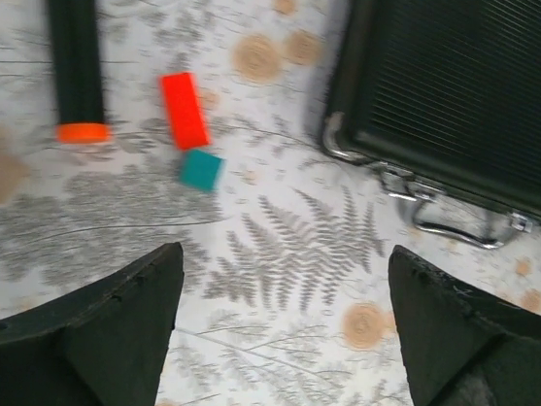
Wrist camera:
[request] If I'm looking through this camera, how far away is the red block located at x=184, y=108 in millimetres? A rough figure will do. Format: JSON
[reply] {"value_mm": 302}
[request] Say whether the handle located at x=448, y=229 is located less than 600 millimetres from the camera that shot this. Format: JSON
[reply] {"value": true}
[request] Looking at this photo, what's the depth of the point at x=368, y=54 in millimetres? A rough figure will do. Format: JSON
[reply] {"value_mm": 287}
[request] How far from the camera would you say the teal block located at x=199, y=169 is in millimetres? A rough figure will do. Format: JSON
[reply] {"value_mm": 295}
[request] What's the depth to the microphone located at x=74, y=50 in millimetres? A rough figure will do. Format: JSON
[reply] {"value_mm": 271}
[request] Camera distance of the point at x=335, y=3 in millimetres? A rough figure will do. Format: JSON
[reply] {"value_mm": 355}
